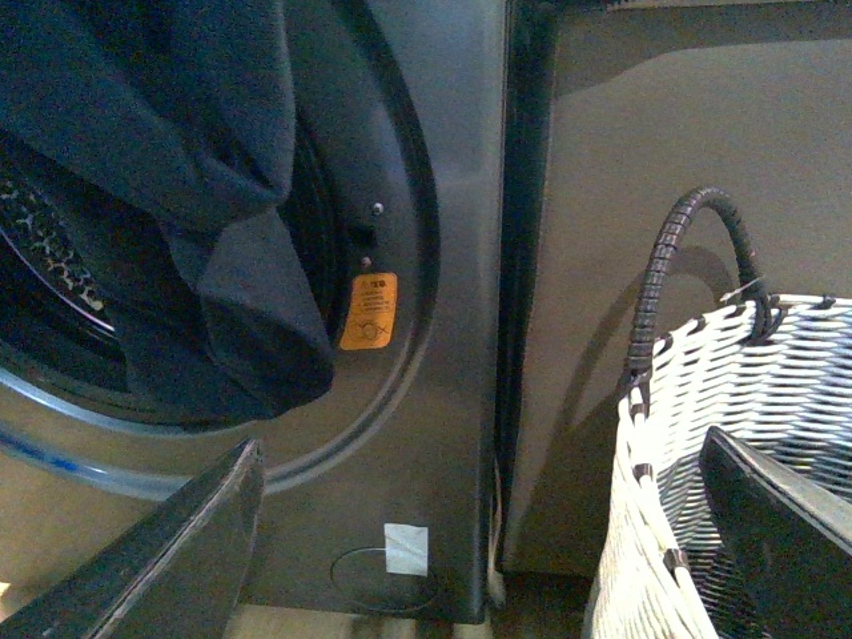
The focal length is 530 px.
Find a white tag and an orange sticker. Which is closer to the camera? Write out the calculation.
White tag: at (406, 542), depth ≈ 50.3 cm
Orange sticker: at (370, 316), depth ≈ 37.3 cm
Depths: 37.3 < 50.3
Closer to the camera: orange sticker
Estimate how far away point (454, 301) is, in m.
0.363
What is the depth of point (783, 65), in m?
0.286
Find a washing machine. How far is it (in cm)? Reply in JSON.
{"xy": [377, 515], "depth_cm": 48.3}
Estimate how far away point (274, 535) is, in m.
0.519
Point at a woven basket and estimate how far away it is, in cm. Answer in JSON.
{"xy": [759, 369], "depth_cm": 35.6}
